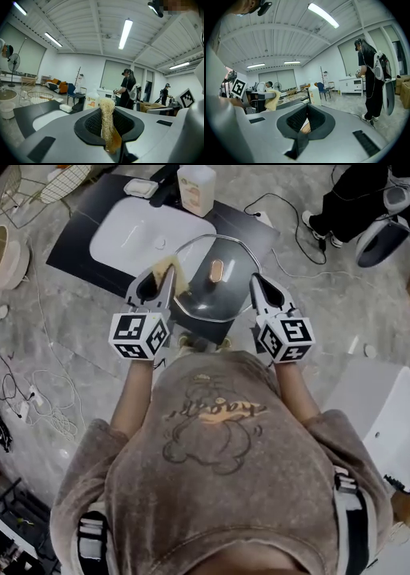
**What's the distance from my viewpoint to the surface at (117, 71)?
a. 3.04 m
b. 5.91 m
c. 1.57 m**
a

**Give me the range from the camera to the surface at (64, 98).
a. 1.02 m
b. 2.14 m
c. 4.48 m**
b

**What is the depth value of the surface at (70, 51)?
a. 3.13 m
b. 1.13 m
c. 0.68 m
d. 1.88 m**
a

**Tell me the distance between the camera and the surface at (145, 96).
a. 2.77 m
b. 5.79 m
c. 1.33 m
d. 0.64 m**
a

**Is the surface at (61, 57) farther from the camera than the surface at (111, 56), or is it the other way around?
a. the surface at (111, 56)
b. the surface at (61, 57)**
b

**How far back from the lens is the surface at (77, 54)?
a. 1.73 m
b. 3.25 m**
b

